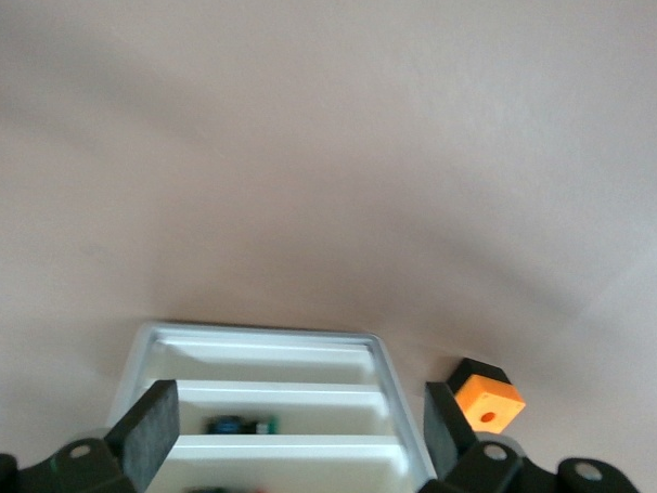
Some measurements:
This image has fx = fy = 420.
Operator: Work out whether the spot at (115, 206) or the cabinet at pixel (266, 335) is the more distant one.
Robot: The cabinet at pixel (266, 335).
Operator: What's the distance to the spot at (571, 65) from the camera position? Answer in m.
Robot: 0.408 metres.
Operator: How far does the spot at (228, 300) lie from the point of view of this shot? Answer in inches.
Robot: 19.6 inches.
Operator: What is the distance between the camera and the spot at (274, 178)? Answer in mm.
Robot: 432 millimetres.
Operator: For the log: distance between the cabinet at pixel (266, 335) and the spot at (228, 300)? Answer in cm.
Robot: 6.3 centimetres.
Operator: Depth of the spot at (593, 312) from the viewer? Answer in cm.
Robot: 57.5 centimetres.
